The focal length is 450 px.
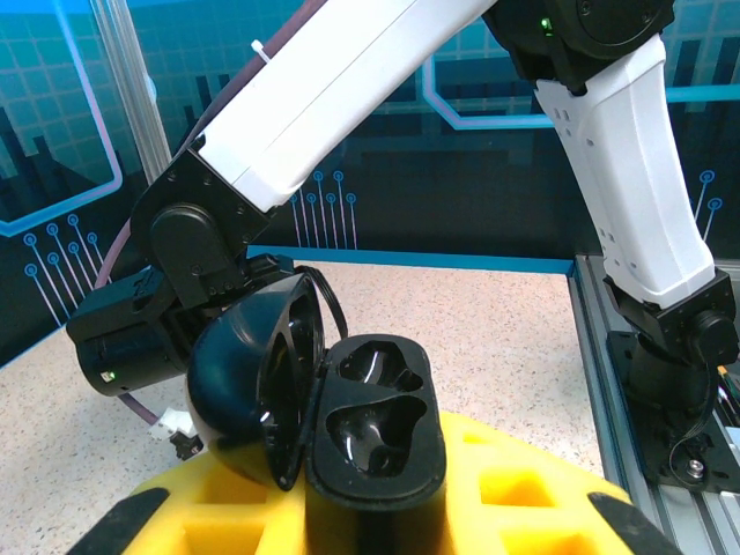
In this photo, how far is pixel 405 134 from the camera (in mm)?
694

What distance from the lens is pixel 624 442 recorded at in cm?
39.5

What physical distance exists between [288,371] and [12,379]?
0.655 meters

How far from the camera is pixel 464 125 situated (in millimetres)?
663

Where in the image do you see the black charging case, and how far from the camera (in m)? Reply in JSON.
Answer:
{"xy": [376, 434], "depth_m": 0.073}

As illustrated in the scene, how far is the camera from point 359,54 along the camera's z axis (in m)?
0.227

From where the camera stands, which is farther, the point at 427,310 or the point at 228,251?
the point at 427,310

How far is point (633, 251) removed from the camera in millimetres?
323

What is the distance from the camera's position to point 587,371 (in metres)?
0.478

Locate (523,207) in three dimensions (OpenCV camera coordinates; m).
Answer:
(0.238, -0.107, 0.696)

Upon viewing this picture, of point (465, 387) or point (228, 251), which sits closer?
point (228, 251)

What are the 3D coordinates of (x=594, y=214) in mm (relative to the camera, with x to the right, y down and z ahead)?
(170, -47, 338)

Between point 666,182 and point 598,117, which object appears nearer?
point 598,117

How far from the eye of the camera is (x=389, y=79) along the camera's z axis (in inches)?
9.26

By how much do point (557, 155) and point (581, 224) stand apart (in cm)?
11.5

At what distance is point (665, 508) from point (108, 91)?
90.6 centimetres

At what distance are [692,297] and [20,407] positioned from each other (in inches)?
26.52

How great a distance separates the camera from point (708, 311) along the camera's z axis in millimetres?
339
